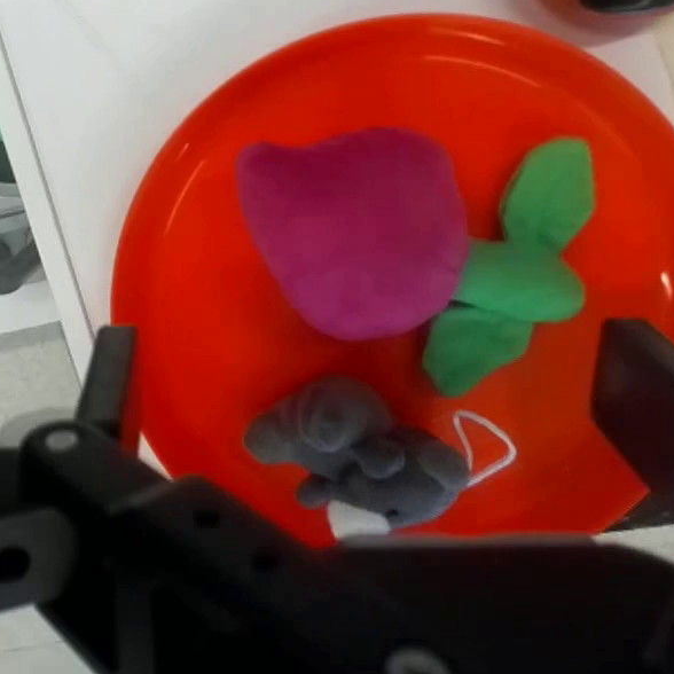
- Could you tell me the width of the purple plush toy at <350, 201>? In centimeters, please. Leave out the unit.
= 5.9
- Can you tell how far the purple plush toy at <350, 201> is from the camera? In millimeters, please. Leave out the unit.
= 227
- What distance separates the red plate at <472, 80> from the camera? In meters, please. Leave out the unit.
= 0.251
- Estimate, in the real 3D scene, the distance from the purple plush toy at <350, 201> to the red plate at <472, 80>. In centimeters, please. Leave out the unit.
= 6.1
